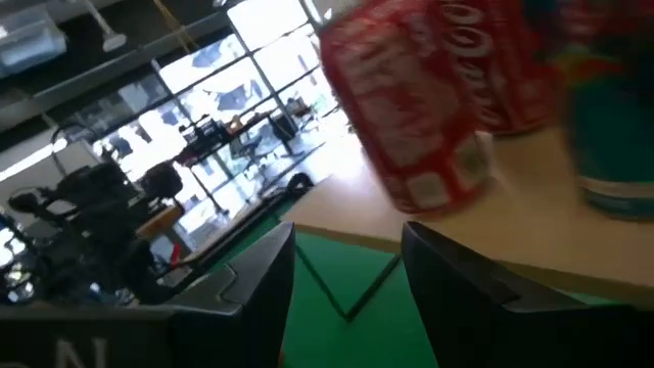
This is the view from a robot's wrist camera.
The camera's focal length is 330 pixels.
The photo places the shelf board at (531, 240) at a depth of 5.9 in.
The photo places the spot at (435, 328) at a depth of 3.3 in.
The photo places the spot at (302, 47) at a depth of 153.5 in.
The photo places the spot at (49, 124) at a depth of 122.0 in.
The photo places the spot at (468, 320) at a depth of 2.6 in.
